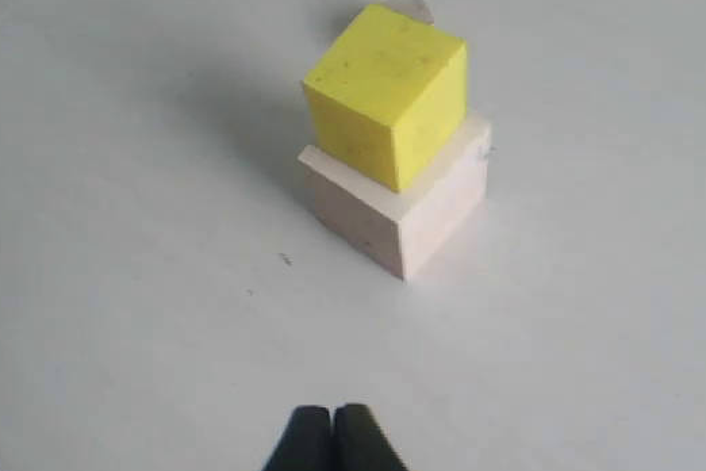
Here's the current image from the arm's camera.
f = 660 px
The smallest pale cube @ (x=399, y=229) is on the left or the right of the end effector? Right
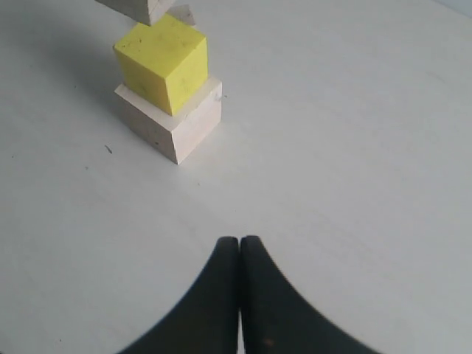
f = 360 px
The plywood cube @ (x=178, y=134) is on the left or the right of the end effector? Left
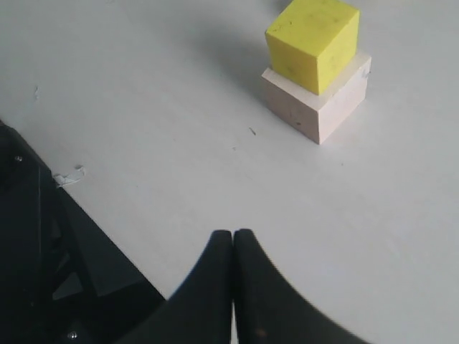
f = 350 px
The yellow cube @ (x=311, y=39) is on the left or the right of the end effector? Right
